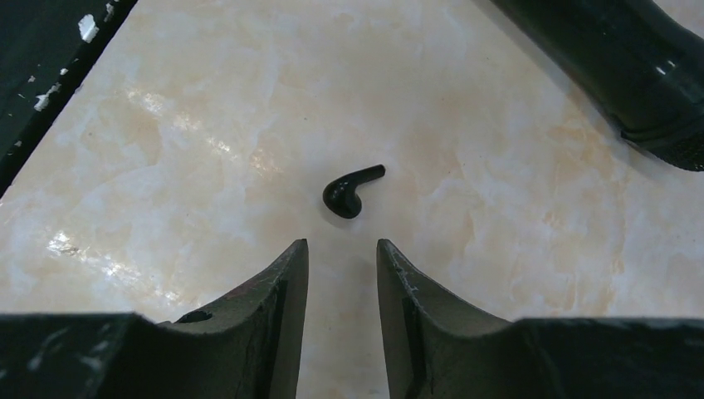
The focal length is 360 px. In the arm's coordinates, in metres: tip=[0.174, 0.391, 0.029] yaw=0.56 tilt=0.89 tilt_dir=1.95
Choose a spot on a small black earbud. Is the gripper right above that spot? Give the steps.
Small black earbud: pixel (340, 199)
Spot straight below the gripper: (335, 246)
Offset right in the picture ~ 0.000 m
Offset up in the picture ~ 0.022 m
Picture right, in the arm's axes = (cos(yaw), sin(yaw)) = (cos(0.56), sin(0.56)) = (0.847, 0.531)
Picture up, in the arm's axes = (-sin(yaw), cos(yaw)) = (-0.531, 0.847)
Move = offset right * picture right + offset up * picture up = 0.000 * (0.847, 0.531) + 0.022 * (-0.531, 0.847) = (-0.012, 0.019) m
Target = tip + move = (0.174, 0.391) + (-0.012, 0.019) = (0.162, 0.410) m
Distance to move = sqrt((-0.012)**2 + 0.019**2) = 0.022 m
Lined up (within 0.02 m)? 0.022 >= 0.02, so no
